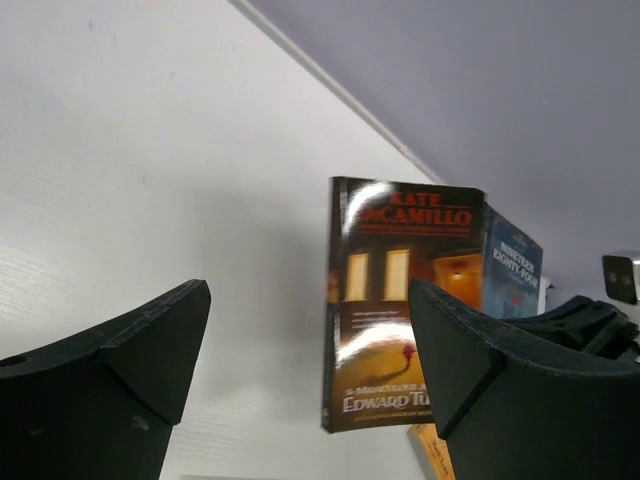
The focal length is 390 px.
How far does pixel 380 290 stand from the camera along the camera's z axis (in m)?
0.30

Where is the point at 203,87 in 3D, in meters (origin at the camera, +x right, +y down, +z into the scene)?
(-0.123, -0.163, 0.402)

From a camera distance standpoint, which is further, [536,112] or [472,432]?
[536,112]

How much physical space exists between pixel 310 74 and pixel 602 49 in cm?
32.0

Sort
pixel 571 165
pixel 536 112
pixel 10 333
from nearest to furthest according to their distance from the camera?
pixel 10 333, pixel 536 112, pixel 571 165

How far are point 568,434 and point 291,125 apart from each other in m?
0.45

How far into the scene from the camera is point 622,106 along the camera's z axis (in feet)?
1.45

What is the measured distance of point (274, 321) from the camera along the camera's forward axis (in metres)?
0.41

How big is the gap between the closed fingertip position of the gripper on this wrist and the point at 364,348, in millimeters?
169

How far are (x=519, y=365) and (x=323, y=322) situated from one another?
15.49 inches

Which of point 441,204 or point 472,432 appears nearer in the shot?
point 472,432

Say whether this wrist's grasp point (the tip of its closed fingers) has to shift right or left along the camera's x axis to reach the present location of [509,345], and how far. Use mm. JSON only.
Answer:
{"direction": "right", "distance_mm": 46}

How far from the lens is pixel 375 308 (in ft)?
0.99

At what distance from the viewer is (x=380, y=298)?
30.2 centimetres

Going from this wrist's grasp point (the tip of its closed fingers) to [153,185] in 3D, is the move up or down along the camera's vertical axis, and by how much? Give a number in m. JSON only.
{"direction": "up", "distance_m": 0.071}

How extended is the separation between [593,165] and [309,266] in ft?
1.38

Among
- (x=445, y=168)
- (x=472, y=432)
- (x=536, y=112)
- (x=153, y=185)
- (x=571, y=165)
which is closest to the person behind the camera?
(x=472, y=432)

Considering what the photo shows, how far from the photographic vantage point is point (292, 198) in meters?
0.46

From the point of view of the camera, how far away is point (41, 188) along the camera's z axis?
0.988ft

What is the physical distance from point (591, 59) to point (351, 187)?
320 millimetres

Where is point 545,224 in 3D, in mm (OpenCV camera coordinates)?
(399, -38, 697)

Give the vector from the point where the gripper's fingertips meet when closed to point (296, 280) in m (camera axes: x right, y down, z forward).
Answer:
(-0.024, 0.023, 0.292)

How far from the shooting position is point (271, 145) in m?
0.45

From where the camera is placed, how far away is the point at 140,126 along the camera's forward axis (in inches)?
14.04

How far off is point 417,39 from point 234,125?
23.0cm

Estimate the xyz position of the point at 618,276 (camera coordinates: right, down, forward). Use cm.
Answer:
(25.6, 2.7, 33.6)

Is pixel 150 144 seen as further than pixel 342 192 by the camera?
Yes
